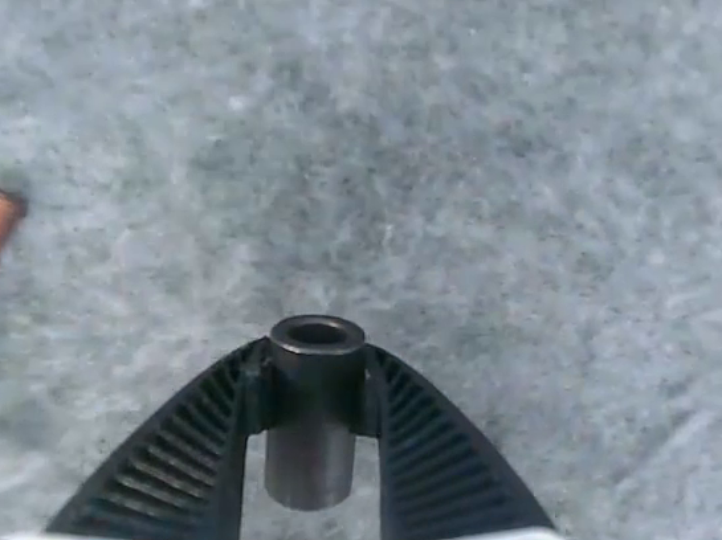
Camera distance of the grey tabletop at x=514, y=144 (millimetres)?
About 135 millimeters.
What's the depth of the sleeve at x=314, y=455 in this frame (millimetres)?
It's roughly 119 millimeters from the lens.
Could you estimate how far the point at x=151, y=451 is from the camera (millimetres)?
Its depth is about 93 millimeters.
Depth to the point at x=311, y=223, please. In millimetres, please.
It's about 136 millimeters away.
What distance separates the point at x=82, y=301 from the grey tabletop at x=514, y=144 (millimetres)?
~105 millimeters
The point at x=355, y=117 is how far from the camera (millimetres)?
134 millimeters from the camera.
